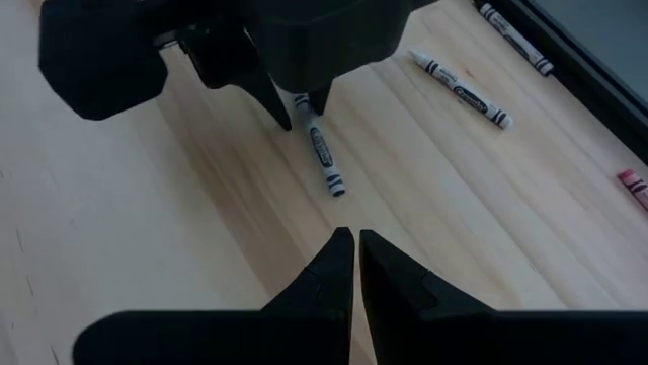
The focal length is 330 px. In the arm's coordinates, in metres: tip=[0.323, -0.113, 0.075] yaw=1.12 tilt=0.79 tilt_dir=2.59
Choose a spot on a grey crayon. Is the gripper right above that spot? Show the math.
Grey crayon: at (460, 87)
Where the gripper would land: (332, 279)
Offset right in the picture ≈ 0.094 m
Offset up in the picture ≈ 0.136 m
Picture right, in the arm's axes = (cos(yaw), sin(yaw)) = (cos(1.12), sin(1.12)) = (0.436, 0.900)
Picture up, in the arm's axes = (-sin(yaw), cos(yaw)) = (-0.900, 0.436)
Move = offset right × picture right + offset up × picture up = 0.094 × (0.436, 0.900) + 0.136 × (-0.900, 0.436) = (-0.081, 0.144) m
Target = tip + move = (0.323, -0.113) + (-0.081, 0.144) = (0.242, 0.031) m
Length of the move = √((-0.081)² + 0.144²) = 0.165 m
Lined up (within 0.02 m)? 0.165 ≥ 0.02, so no
